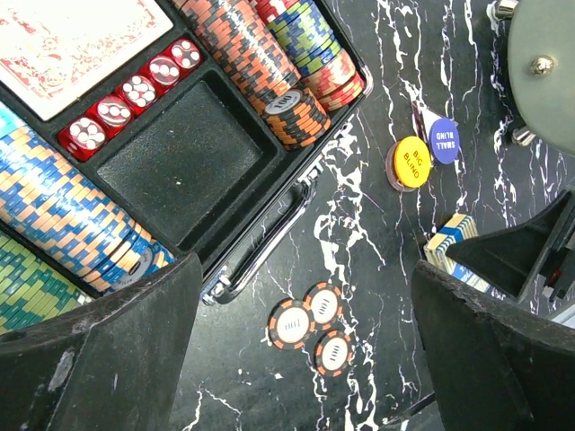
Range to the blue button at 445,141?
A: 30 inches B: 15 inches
B
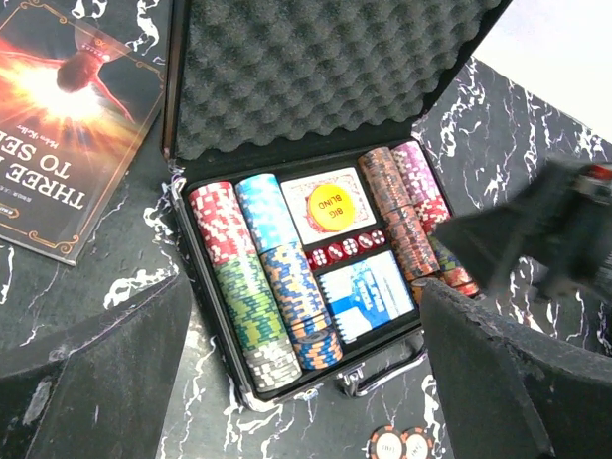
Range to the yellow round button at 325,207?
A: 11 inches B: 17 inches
B
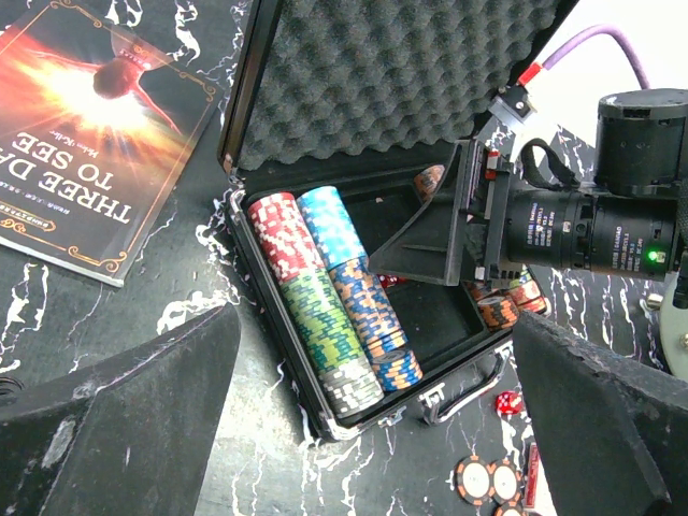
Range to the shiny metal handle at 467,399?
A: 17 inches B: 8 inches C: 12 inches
A
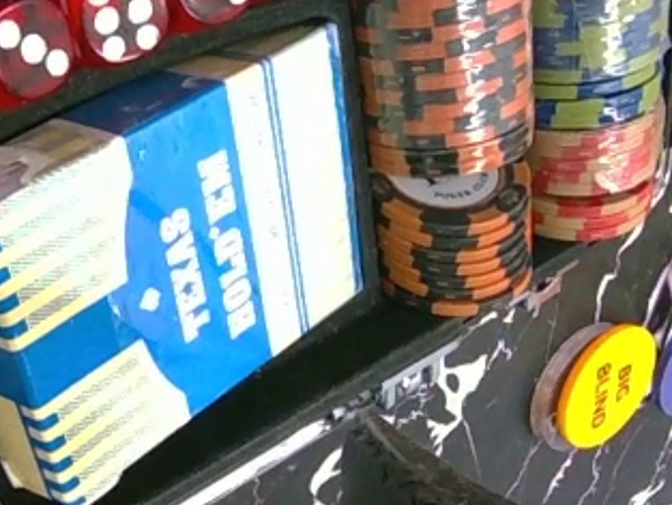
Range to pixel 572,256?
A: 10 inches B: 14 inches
A
